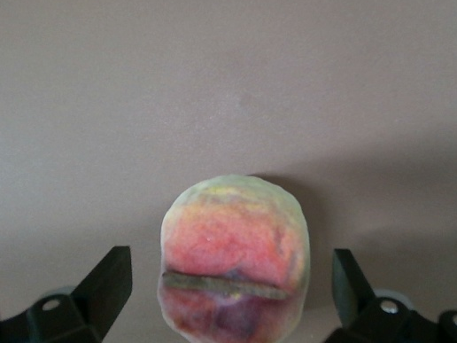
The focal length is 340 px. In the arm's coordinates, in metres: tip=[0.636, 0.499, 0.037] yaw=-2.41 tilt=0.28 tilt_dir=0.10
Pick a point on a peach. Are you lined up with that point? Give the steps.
Peach: pixel (234, 276)
Where the gripper would land: (234, 256)
Gap right in the image ≈ 0.006 m
Gap up in the image ≈ 0.000 m
Image right, in the arm's axes = (cos(yaw), sin(yaw)) = (cos(-2.41), sin(-2.41)) = (-0.744, -0.668)
Image up, in the arm's axes = (-sin(yaw), cos(yaw)) = (0.668, -0.744)
Move = gap right * image right + gap up * image up = 0.006 * (-0.744, -0.668) + 0.000 * (0.668, -0.744) = (-0.004, -0.004) m
Goal = tip + move = (0.636, 0.499) + (-0.004, -0.004) = (0.632, 0.495) m
Distance to move = sqrt((-0.004)^2 + (-0.004)^2) = 0.006 m
Lined up (within 0.02 m)? 0.006 < 0.02, so yes
